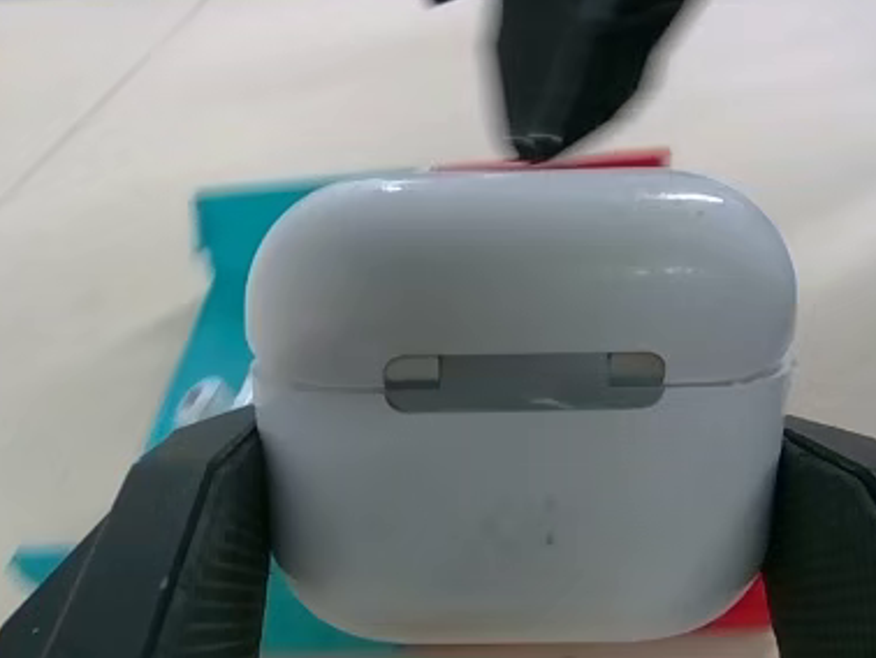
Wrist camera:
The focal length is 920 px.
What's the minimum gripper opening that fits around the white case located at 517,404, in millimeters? 51
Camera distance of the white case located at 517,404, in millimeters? 85
